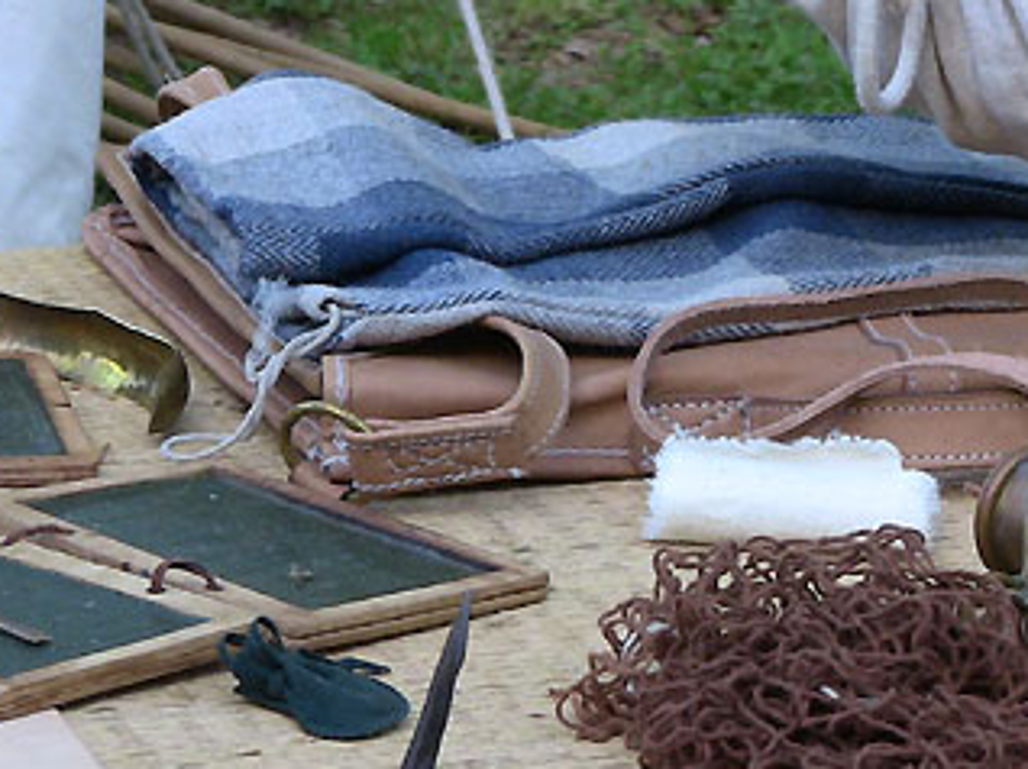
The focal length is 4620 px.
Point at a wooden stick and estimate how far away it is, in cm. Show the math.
Position in the image: (321, 66)
Endpoints: (108, 8), (557, 130)
Size in pixels = √((557 − 108)² + (130 − 8)²) = 465 px
Real size ≈ 25.4 cm
Depth = focal length × real size ÷ size in pixels = 4620 × 25.4 ÷ 465 = 252.4 cm
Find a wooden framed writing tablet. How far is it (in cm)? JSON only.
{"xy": [269, 550], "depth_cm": 156.6}
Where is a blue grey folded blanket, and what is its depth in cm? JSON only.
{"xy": [664, 211], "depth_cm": 179.7}
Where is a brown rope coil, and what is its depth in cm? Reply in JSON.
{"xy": [855, 696], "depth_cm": 136.1}
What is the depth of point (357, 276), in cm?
169.4
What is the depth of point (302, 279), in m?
1.69
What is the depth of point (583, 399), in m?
1.67
